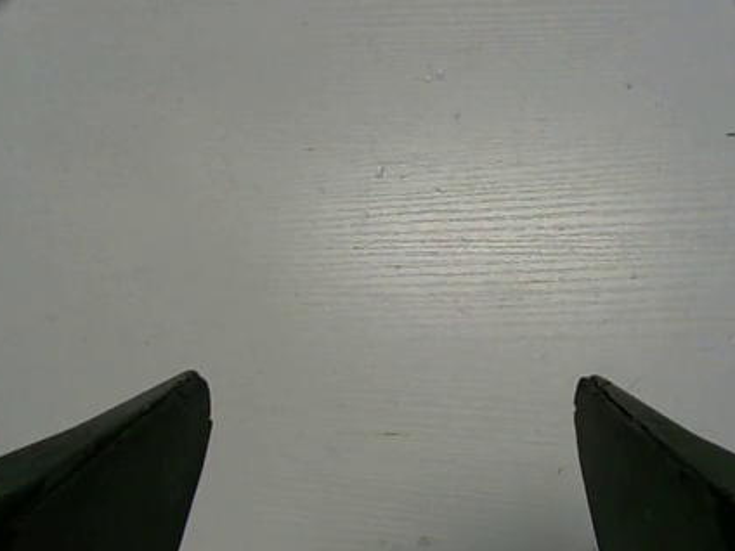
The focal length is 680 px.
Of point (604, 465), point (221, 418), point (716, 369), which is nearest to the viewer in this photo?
point (604, 465)

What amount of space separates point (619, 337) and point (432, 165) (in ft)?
0.396

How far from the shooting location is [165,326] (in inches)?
14.24

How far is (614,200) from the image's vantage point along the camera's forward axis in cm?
30.7

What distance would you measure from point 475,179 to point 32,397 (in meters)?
0.265

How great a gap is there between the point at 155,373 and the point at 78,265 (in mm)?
76

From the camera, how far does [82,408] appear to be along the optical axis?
36.9cm

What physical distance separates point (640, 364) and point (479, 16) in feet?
0.608

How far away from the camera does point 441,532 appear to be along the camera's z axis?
1.009 ft

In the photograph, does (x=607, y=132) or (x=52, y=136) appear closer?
(x=607, y=132)

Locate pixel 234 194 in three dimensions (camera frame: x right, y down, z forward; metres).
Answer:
(-0.068, -0.041, 0.361)

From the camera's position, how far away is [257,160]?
0.360m

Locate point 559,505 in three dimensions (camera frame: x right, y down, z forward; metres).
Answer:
(0.086, 0.104, 0.295)

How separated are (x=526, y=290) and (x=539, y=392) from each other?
4.8cm

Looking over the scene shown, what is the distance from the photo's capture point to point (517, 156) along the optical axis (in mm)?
322

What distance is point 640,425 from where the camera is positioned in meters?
0.106

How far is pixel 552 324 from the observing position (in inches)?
12.09

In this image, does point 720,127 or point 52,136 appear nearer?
point 720,127

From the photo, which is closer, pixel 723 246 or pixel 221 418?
pixel 723 246

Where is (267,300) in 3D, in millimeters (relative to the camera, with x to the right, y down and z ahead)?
(-50, 13, 348)

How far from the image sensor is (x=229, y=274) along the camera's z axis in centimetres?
35.6

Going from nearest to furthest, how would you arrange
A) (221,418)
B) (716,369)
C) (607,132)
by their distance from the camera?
(716,369) < (607,132) < (221,418)

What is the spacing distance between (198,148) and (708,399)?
281mm
